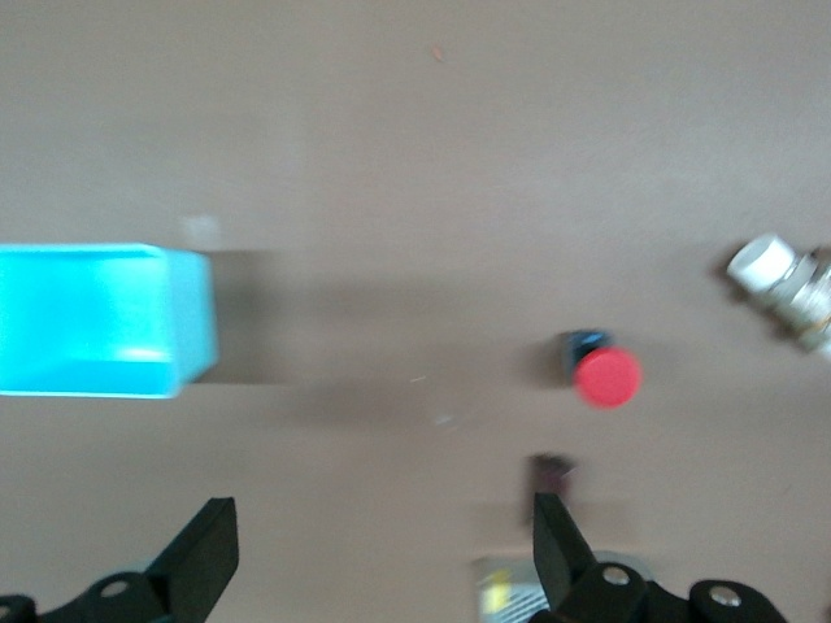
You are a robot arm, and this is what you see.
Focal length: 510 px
<question>In image terms, is the red button at 607,375 left of the end effector?</question>
<answer>nope</answer>
<question>Estimate how far from the lens the red button at 607,375 is. Roughly is fine. Reply in plain English.</question>
<answer>I'd say 314 millimetres.</answer>
<question>Going by the picture from the wrist, should the gripper shift up or shift down to point at the red button at 607,375? Reply in plain English.</question>
<answer>The answer is up.</answer>
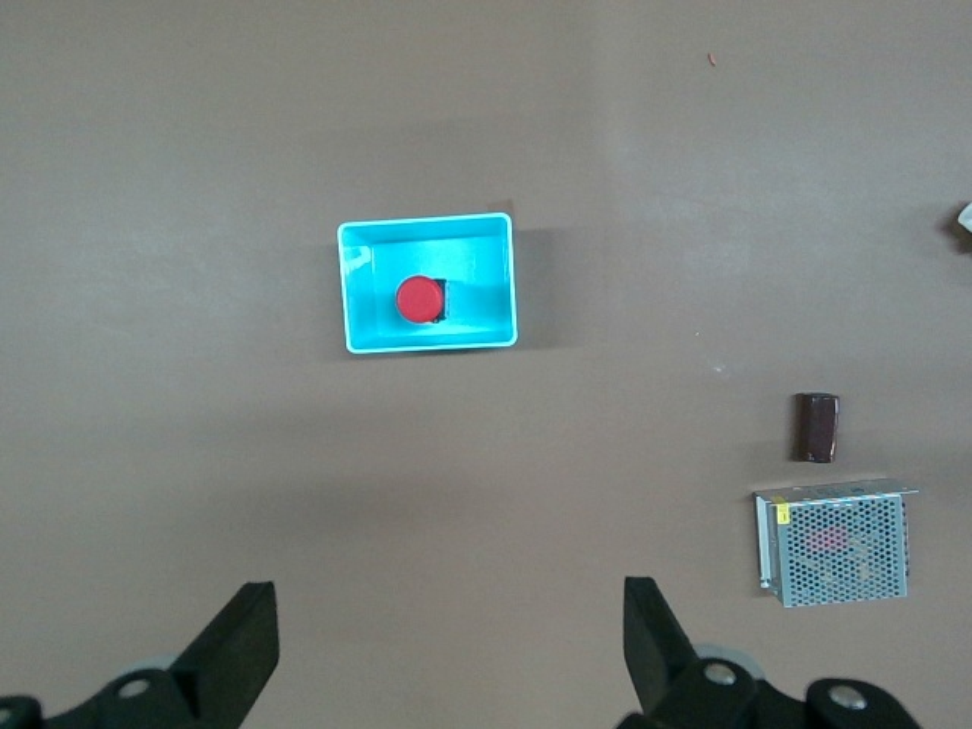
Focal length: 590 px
<question>In image terms, is the red button at 419,299 left of the end effector?</question>
<answer>yep</answer>
<question>Estimate how far from the lens the red button at 419,299 is. Roughly is fine. Reply in plain English.</question>
<answer>I'd say 454 millimetres.</answer>
<question>Going by the picture from the wrist, should the gripper shift up or shift down to point at the red button at 419,299? Reply in plain English.</question>
<answer>The answer is up.</answer>
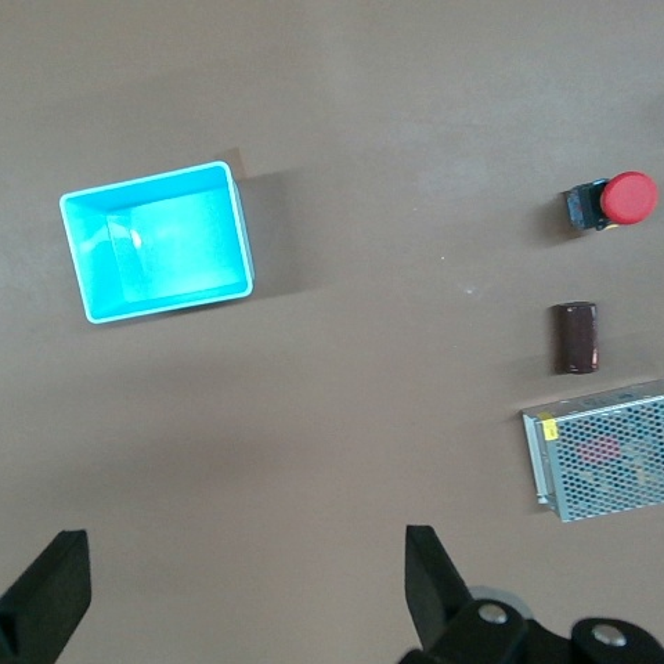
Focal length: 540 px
<question>In image terms, is the red button at 628,201 left of the end effector?</question>
<answer>nope</answer>
<question>Estimate how far from the lens the red button at 628,201 is. Roughly is fine. Reply in plain English.</question>
<answer>I'd say 399 millimetres.</answer>
<question>Going by the picture from the wrist, should the gripper shift up or shift down to point at the red button at 628,201? Reply in plain English.</question>
<answer>The answer is up.</answer>
